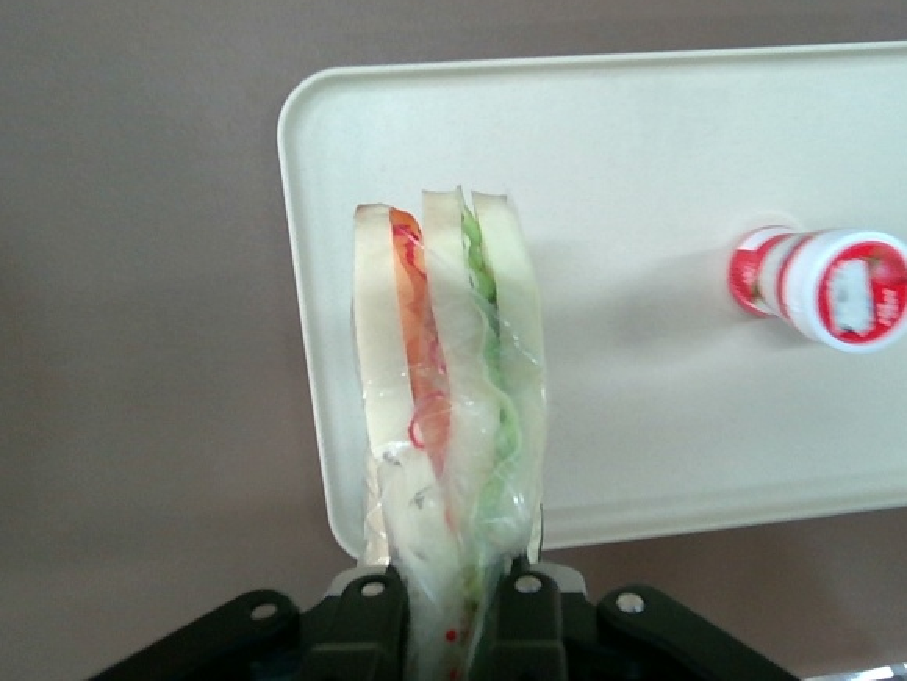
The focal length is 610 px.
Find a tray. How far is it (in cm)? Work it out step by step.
Position in the image: (704, 418)
Endpoints: (634, 55), (657, 534)
Size in pixels = √((657 - 634)² + (534 - 55)²) = 480 px
Physical size ≈ 27.0 cm
Depth = focal length × physical size / size in pixels = 610 × 27.0 / 480 = 34.3 cm
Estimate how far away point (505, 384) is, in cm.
13.9
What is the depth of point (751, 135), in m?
0.323
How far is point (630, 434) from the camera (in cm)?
34.8
